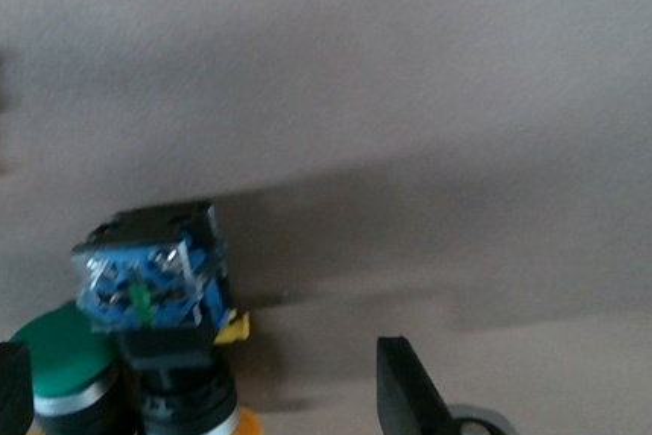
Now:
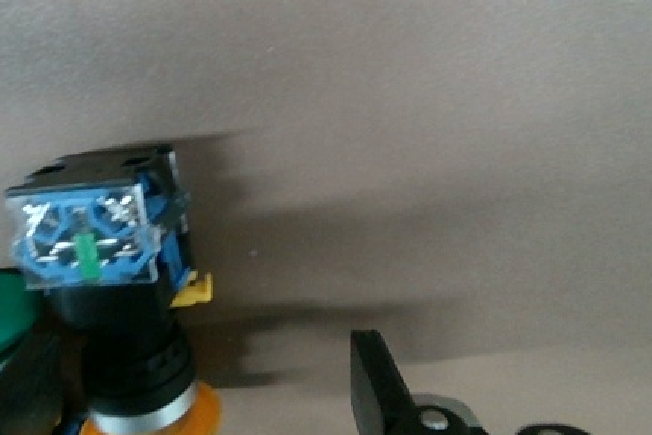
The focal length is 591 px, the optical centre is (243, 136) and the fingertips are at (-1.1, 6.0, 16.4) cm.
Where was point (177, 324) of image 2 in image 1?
[219, 358]
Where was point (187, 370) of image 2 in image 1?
[230, 397]
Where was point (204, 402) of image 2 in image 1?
[246, 425]
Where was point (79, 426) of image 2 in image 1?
out of view
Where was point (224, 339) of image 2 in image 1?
[262, 368]
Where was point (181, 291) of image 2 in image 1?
[222, 330]
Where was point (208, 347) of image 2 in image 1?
[250, 372]
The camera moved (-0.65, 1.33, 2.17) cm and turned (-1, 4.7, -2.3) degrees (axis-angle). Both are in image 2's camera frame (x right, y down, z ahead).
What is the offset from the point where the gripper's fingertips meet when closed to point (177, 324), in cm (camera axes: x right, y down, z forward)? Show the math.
Match in image 1: (219, 358)
Lens distortion: small
Without the rotation = (219, 358) rotated by (1, -4.7, 2.3) degrees = (162, 346)
Disparity in y = 346 - 324 = 22 px
Pixels from centre = 346 - 136 = 210 px
Depth = (focal length × move down - pixels from centre × move ahead) / disparity = (591 × 1.33 - 210 × 2.17) / 22 = (786.03 - 455.7) / 22 = 330.33 / 22 = 15.0 cm
Right of the camera = (x - centre x) × depth / focal length = (177 - 243) × 15.0 / 591 = -1.7 cm
Down from the camera = (y - centre y) × depth / focal length = (324 - 136) × 15.0 / 591 = 4.8 cm
Offset = (right, down, depth) - fingertips = (-1.7, 4.8, 15.0) - (-1.1, 6.0, 16.4) = (-0.6, -1.2, -1.4) cm
Between the fingers? maybe
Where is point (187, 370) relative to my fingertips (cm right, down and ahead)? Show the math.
Match in image 1: (230, 397)
Lens distortion: small
Without the rotation = (230, 397) rotated by (1, -4.7, 2.3) degrees = (171, 385)
Disparity in x = 171 - 187 = -16 px
Pixels from centre = 171 - 243 = -72 px
Depth = (focal length × move right - pixels from centre × move ahead) / disparity = (591 × (-0.65) - (-72) × 2.17) / (-16) = (-384.15 - (-156.24)) / (-16) = -227.91 / (-16) = 14.2 cm
Right of the camera = (x - centre x) × depth / focal length = (187 - 243) × 14.2 / 591 = -1.3 cm
Down from the camera = (y - centre y) × depth / focal length = (370 - 136) × 14.2 / 591 = 5.6 cm
Offset = (right, down, depth) - fingertips = (-1.3, 5.6, 14.2) - (-1.1, 6.0, 16.4) = (-0.2, -0.4, -2.2) cm
Between the fingers? yes
